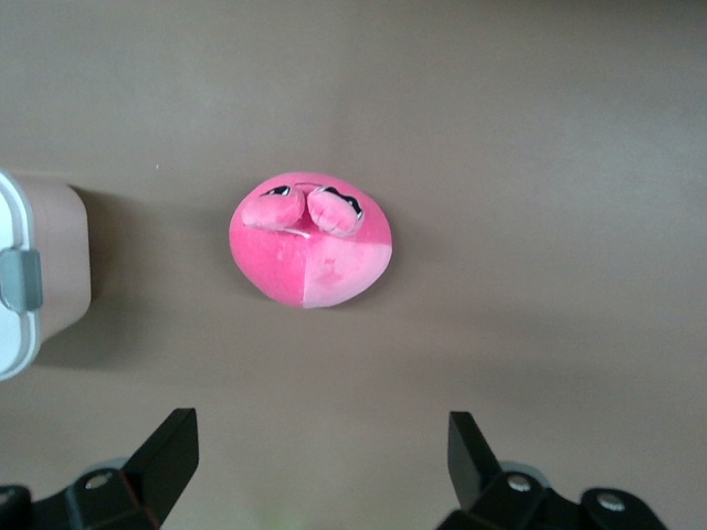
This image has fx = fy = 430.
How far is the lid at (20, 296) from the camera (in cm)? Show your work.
True span ≈ 19.0 cm
Edge pixels: (20, 188), (20, 370)
Span in the image = 370 - 188 = 182 px
Depth = focal length * true span / span in the image = 430 * 19.0 / 182 = 44.9 cm
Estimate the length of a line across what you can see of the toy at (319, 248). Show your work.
True span ≈ 16.3 cm
Edge pixels: (258, 187), (362, 291)
Span in the image = sqrt((362 - 258)^2 + (291 - 187)^2) = 147 px
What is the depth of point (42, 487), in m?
0.645
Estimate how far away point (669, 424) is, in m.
0.603
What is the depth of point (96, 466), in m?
0.636
